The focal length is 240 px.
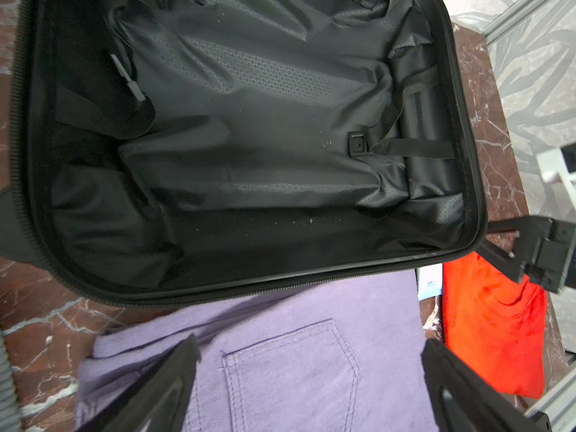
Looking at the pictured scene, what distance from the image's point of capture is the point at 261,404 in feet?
0.712

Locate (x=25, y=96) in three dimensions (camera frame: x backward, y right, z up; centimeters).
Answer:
(-13.6, -13.3, 5.7)

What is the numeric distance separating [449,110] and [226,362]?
1.106ft

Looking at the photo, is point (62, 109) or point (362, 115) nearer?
point (62, 109)

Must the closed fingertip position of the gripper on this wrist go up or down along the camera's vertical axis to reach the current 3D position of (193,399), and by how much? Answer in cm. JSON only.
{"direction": "down", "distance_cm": 8.7}

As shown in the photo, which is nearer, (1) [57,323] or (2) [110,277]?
(2) [110,277]

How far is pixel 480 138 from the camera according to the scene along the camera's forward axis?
1.493ft

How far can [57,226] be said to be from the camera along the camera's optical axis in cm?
14.2

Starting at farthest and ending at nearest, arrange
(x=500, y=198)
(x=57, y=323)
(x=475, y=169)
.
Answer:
(x=500, y=198), (x=475, y=169), (x=57, y=323)

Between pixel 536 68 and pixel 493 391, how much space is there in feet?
2.513

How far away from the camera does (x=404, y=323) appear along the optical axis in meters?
0.293

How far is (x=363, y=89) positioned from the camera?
0.312 metres

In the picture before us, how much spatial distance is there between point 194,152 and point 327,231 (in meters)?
0.161

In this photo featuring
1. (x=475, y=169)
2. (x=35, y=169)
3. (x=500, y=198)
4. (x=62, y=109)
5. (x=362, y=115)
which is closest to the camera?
(x=35, y=169)

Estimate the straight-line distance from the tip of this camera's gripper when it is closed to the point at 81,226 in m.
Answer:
0.147

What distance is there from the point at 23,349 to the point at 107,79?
0.643ft

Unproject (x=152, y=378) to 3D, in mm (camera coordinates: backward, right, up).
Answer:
(-77, -40, -45)

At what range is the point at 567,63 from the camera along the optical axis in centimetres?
45.7

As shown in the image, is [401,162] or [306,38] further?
[306,38]

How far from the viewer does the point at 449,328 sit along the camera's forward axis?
32.5 centimetres

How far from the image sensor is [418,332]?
303mm

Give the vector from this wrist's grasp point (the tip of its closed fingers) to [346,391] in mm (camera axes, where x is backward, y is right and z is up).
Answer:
(-154, 54, -120)

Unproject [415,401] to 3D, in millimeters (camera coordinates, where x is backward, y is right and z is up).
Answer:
(-282, 156, -211)

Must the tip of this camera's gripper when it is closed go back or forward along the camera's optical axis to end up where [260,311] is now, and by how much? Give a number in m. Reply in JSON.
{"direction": "forward", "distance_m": 0.136}

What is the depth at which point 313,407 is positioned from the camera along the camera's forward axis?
0.234m

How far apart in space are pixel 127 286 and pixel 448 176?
12.26 inches

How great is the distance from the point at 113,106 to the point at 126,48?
61 millimetres
